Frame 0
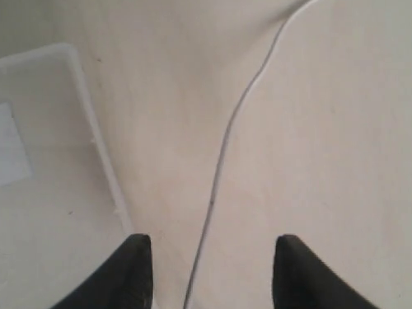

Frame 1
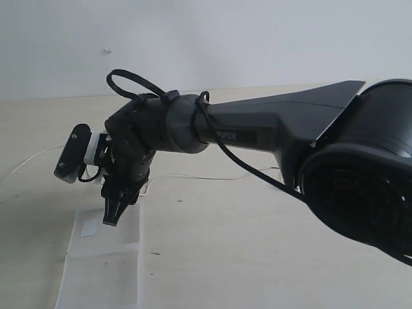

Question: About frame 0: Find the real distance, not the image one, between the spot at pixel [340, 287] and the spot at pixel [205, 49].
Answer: 96 millimetres

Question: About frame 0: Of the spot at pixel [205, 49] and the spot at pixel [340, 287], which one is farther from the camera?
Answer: the spot at pixel [205, 49]

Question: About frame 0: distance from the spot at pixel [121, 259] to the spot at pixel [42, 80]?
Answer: 67 millimetres

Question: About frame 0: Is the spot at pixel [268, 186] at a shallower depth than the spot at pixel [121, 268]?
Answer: no

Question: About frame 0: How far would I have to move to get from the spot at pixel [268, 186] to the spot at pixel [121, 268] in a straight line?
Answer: 77 millimetres

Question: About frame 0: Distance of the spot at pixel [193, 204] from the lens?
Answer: 146 millimetres

